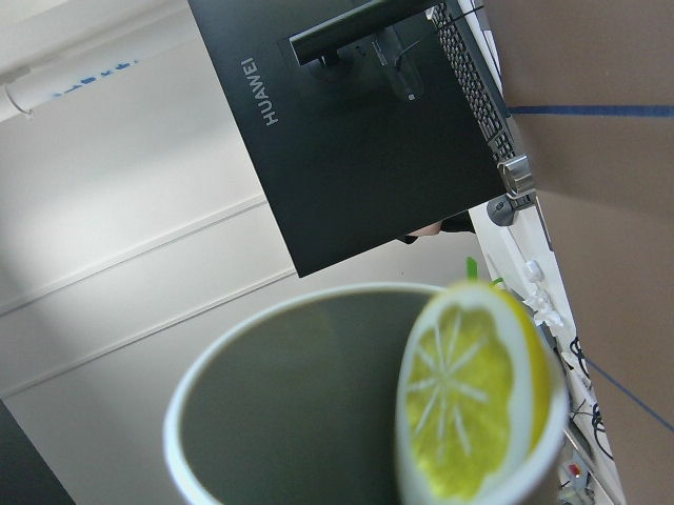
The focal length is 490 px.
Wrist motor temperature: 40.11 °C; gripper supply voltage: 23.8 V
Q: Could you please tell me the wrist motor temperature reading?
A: The wrist motor temperature reading is 40.11 °C.
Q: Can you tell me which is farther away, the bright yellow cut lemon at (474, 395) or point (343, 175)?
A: The farther one is point (343, 175).
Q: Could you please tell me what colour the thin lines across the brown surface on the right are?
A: The lines across the brown surface are blue.
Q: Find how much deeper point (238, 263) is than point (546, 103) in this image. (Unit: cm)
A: 210.6cm, approximately.
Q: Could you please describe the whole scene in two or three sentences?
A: The view is tilted, with a blurry round object with a pale rim and a lemon-slice shape close to the camera. Behind it are the back of a dark Huawei monitor and a keyboard on a white desk, with cables and small items further along. A pale wall fills much of the left side, and a brown surface with blue lines is on the right.
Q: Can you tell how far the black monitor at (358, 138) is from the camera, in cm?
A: About 68.9cm from the camera.
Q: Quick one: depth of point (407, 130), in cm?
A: Somewhere near 69.1cm.
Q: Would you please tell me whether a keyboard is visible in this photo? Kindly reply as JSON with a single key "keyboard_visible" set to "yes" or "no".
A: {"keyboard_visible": "yes"}
